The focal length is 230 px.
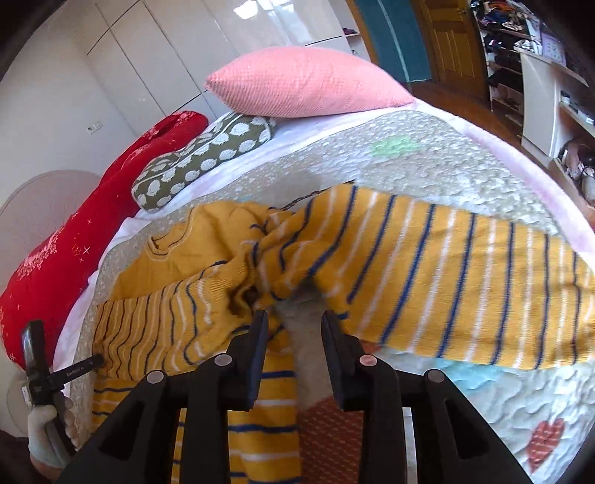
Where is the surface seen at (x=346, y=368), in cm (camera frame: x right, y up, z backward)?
(1.9, -3.9, -7.3)

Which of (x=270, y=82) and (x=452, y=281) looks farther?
(x=270, y=82)

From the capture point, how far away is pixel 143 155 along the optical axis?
685mm

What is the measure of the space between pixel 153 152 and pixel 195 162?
0.434 m

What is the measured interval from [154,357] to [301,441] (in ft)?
0.578

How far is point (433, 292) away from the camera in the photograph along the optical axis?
0.144 metres

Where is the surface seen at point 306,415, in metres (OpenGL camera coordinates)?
(0.009, -0.114, -0.135)

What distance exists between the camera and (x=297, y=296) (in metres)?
0.204

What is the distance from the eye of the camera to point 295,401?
5.71 inches

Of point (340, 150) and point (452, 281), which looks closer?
point (452, 281)

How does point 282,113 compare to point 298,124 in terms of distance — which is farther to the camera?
point 298,124

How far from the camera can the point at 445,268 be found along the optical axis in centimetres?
14.8

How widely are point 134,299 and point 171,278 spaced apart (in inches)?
3.51

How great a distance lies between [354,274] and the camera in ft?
0.612

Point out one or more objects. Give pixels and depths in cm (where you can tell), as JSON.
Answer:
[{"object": "pink pillow", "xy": [308, 82], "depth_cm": 31.1}, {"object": "wooden door", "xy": [450, 37]}]

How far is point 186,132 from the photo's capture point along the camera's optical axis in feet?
3.008

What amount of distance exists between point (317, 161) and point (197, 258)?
225 millimetres

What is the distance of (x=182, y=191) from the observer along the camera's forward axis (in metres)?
0.511
